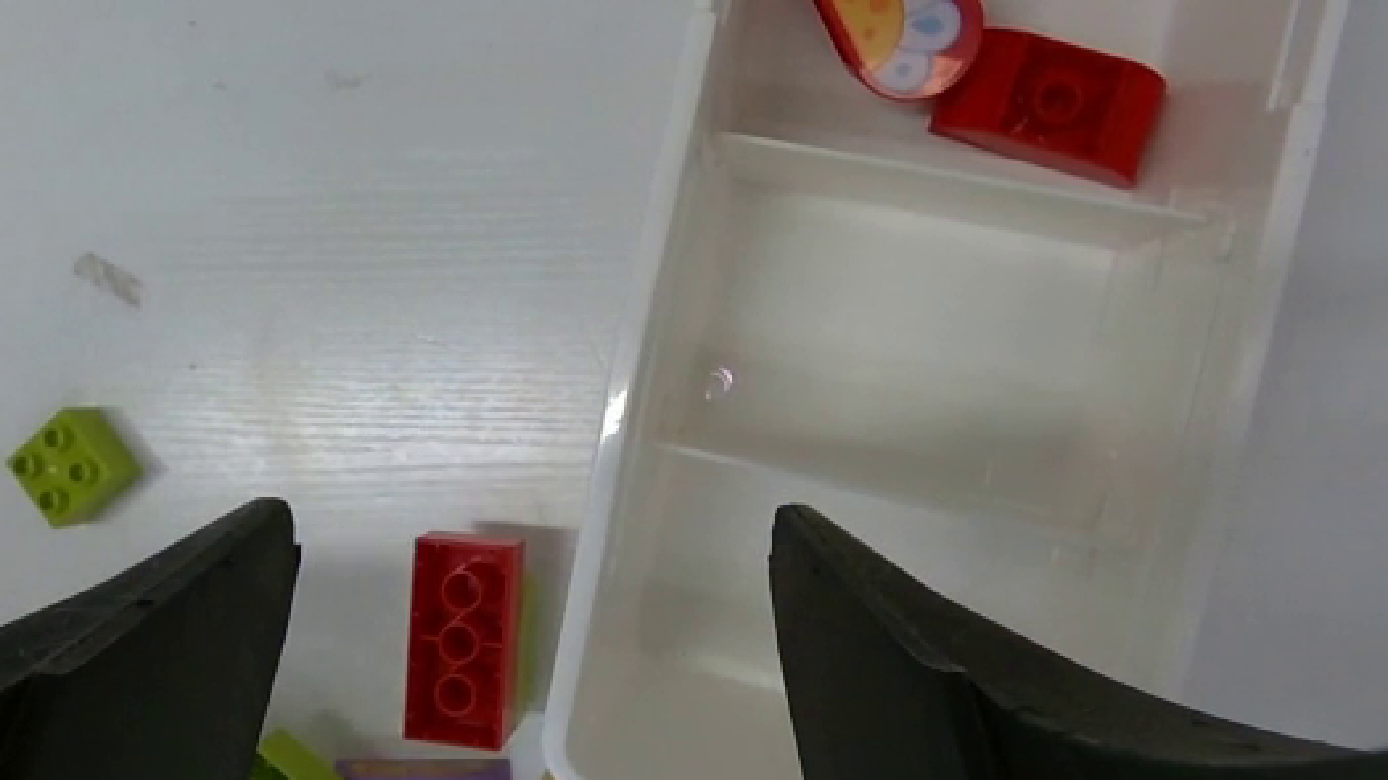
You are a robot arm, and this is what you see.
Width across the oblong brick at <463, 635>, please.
3.6 centimetres.
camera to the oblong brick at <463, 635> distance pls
32.8 centimetres.
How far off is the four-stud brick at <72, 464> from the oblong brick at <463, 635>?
15.6 centimetres.
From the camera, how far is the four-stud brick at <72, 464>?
36.6 centimetres.
